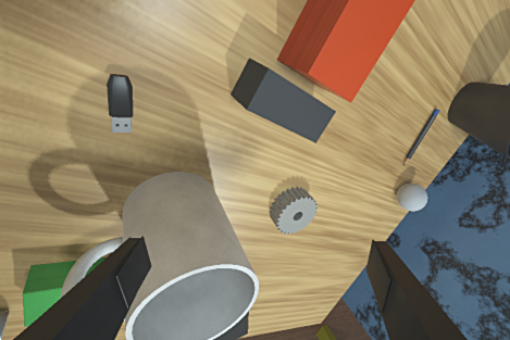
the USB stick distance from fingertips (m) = 0.140
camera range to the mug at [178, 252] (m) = 0.158
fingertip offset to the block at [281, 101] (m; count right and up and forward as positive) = [+0.009, +0.039, +0.115]
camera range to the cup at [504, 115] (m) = 0.310
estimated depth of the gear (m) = 0.291
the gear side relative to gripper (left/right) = right
